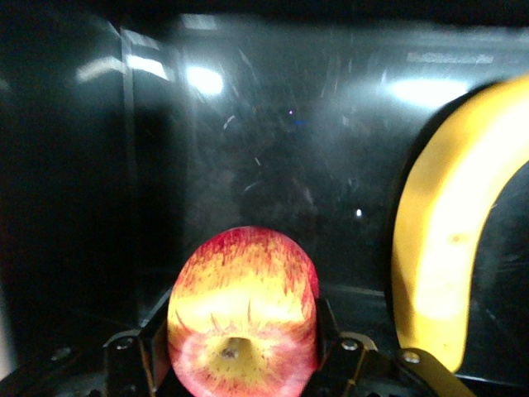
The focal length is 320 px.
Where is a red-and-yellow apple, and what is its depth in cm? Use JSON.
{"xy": [243, 307], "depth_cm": 11.8}
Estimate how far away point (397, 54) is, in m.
0.17
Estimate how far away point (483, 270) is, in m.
0.20
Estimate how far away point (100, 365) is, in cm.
10.7
